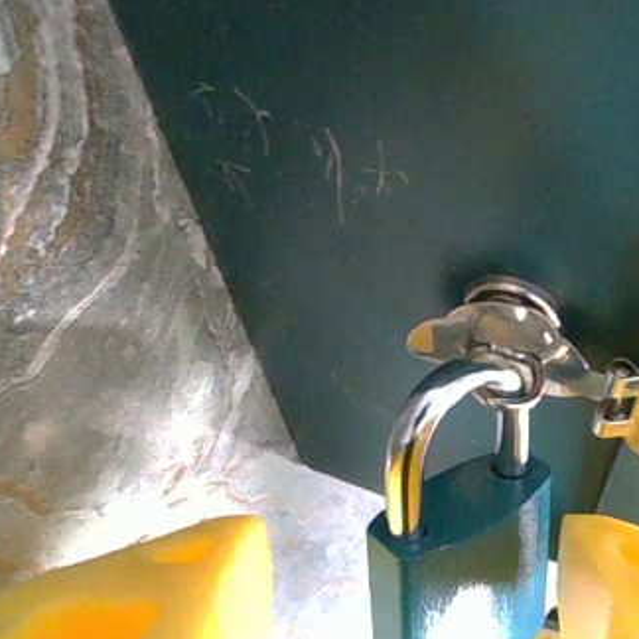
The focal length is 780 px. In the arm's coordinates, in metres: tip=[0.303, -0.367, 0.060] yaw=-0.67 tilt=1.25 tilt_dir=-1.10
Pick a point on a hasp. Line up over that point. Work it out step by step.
Hasp: pixel (521, 336)
Going straight down, the gripper lands at: (114, 446)
Error right in the image ≈ 0.016 m
Error up in the image ≈ 0.027 m
Image right, in the arm's axes = (cos(yaw), sin(yaw)) = (cos(-0.67), sin(-0.67)) = (0.784, -0.621)
Image up, in the arm's axes = (-sin(yaw), cos(yaw)) = (0.621, 0.784)
Move = error right × image right + error up × image up = 0.016 × (0.784, -0.621) + 0.027 × (0.621, 0.784) = (0.029, 0.011) m
Target = tip + move = (0.303, -0.367) + (0.029, 0.011) = (0.332, -0.356) m
Distance to move = √(0.029² + 0.011²) = 0.031 m
Already lined up (within 0.02 m)? 0.031 ≥ 0.02, so no
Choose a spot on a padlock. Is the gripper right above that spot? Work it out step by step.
Padlock: pixel (456, 592)
Going straight down, the gripper lands at: (114, 446)
Error right in the image ≈ -0.005 m (measured parallel to the ground, though from here the point appears right of the landing spot)
Error up in the image ≈ 0.008 m (measured parallel to the ground, though from here the point appears below the landing spot)
Image right, in the arm's axes = (cos(yaw), sin(yaw)) = (cos(-0.67), sin(-0.67)) = (0.784, -0.621)
Image up, in the arm's axes = (-sin(yaw), cos(yaw)) = (0.621, 0.784)
Move = error right × image right + error up × image up = -0.005 × (0.784, -0.621) + 0.008 × (0.621, 0.784) = (0.001, 0.009) m
Target = tip + move = (0.303, -0.367) + (0.001, 0.009) = (0.304, -0.358) m
Distance to move = √(0.001² + 0.009²) = 0.009 m
Lined up (within 0.02 m)? 0.009 < 0.02, so yes
